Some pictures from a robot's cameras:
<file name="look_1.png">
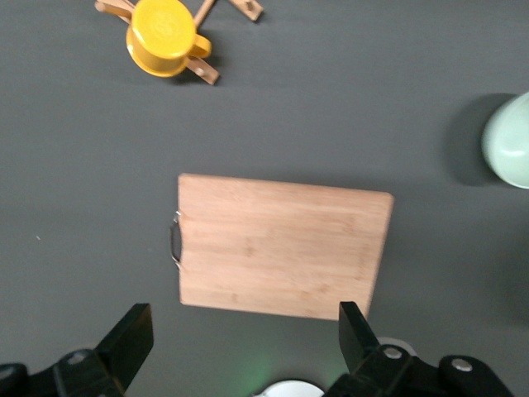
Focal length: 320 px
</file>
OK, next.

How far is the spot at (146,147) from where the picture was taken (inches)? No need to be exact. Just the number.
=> 20
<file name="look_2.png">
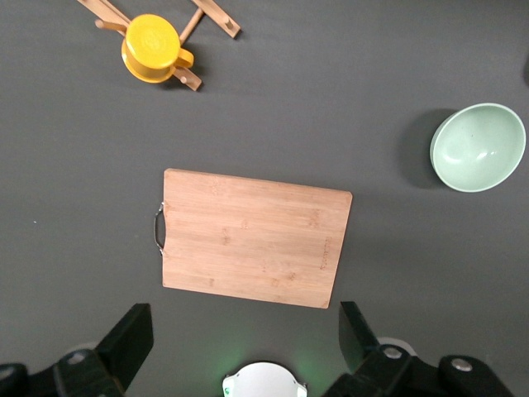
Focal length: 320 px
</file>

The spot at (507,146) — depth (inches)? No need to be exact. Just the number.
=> 20
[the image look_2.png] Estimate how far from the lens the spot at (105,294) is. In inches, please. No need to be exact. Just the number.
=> 26
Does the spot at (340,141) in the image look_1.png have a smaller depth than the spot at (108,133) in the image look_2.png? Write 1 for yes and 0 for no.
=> 1
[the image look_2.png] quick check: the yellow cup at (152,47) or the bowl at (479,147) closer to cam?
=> yellow cup
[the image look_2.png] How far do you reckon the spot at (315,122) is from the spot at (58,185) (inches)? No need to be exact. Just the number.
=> 19
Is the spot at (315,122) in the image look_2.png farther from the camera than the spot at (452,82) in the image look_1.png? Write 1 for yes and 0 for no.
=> 1
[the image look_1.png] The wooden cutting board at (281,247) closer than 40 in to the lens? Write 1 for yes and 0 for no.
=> 1
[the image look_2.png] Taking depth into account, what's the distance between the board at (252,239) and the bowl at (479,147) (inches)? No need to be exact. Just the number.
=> 16
